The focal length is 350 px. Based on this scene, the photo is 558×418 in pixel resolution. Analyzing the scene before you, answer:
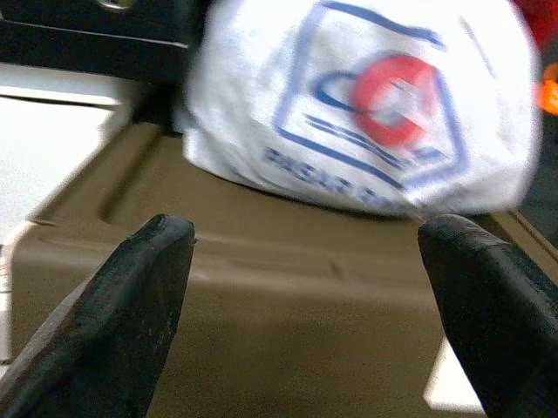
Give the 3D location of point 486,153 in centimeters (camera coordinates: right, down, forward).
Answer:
(14.4, -3.7, 24.7)

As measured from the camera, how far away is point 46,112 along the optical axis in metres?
0.27

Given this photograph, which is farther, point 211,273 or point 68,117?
point 68,117

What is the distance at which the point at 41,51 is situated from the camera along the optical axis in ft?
0.81

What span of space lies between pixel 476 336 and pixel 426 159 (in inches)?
6.94

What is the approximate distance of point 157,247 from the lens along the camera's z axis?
0.07m

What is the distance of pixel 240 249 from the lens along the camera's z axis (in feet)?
0.70

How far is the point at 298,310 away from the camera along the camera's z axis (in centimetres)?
18.6

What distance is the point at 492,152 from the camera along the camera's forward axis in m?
0.25

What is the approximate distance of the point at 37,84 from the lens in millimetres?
270

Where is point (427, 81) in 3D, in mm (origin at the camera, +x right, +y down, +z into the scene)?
(90, -76, 215)

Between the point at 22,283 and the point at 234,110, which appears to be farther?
the point at 234,110

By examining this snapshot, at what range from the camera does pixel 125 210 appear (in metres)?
0.23

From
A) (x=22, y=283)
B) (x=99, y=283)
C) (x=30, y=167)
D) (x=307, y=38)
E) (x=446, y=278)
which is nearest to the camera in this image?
(x=99, y=283)

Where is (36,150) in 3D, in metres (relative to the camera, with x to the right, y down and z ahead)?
(-0.189, -0.044, 0.276)

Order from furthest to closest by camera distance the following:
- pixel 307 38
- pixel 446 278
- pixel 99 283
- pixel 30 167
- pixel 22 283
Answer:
pixel 30 167 > pixel 307 38 > pixel 22 283 > pixel 446 278 > pixel 99 283

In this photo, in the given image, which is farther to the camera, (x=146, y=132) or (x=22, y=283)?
(x=146, y=132)

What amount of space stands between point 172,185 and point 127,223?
0.06 m

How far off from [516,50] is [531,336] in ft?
0.84

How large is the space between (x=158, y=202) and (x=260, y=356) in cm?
12.4

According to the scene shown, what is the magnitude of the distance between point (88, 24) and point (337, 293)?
0.785 feet

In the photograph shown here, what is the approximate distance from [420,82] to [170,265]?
196mm

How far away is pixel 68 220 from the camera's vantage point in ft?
0.66
